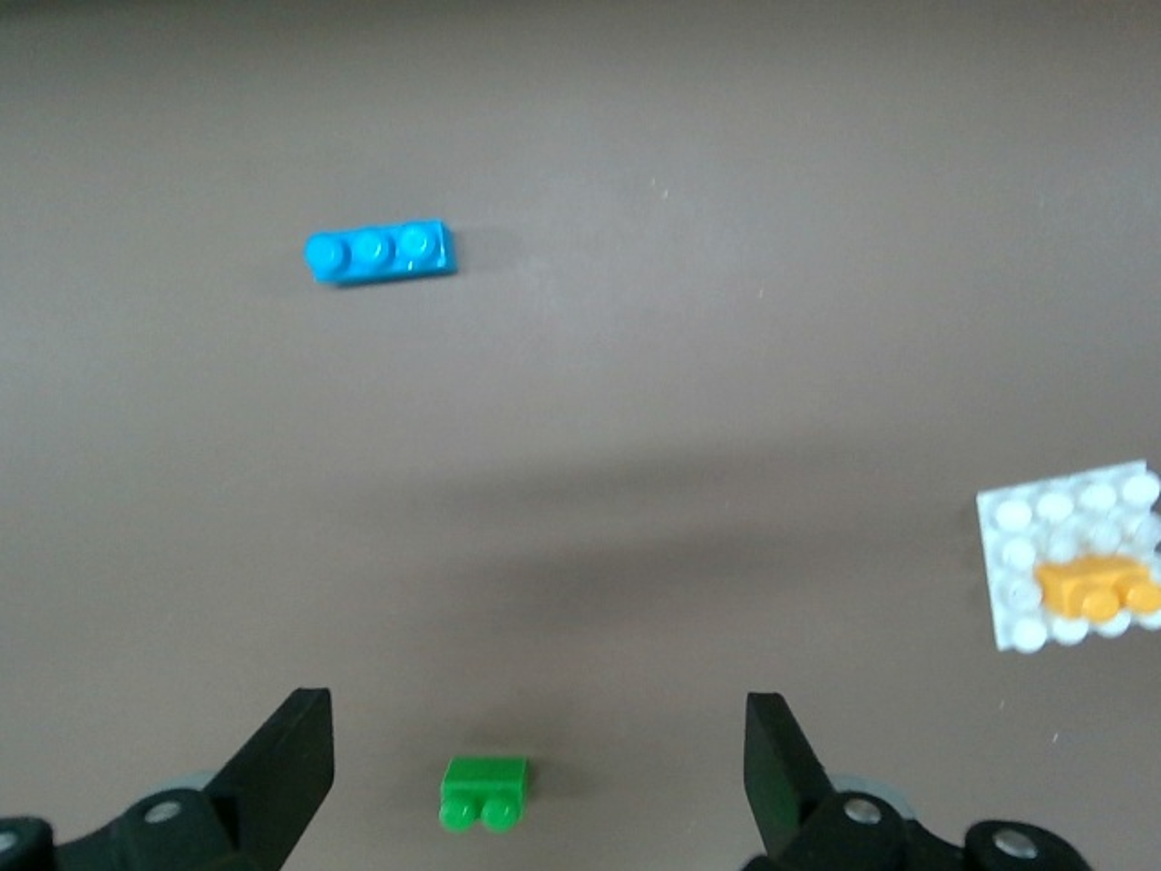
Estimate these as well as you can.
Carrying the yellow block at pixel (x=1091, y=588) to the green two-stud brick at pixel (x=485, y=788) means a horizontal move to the left in the frame.
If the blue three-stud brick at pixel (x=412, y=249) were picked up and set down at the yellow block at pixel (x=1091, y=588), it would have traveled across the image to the right.
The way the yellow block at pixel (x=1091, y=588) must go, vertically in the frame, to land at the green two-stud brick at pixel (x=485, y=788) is down.
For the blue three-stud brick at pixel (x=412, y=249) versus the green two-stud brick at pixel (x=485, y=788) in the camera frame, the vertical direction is up.
